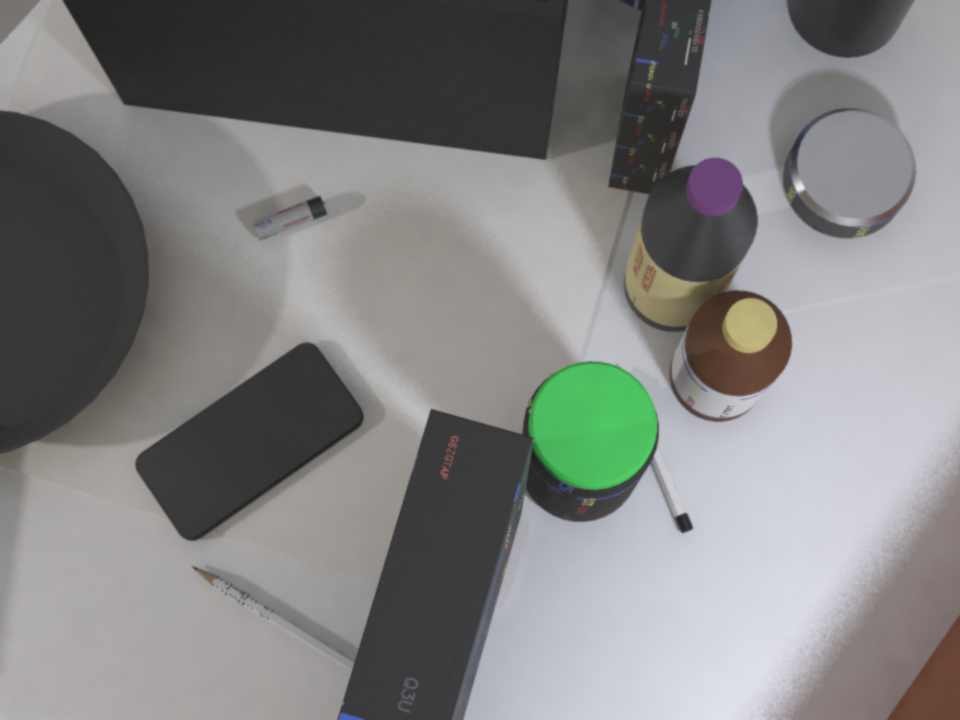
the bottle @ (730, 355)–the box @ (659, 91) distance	16 centimeters
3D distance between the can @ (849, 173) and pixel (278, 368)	41 centimeters
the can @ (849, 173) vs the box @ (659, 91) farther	The can
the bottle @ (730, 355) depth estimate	90 centimeters
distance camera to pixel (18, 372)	102 centimeters
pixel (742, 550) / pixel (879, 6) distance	37 centimeters
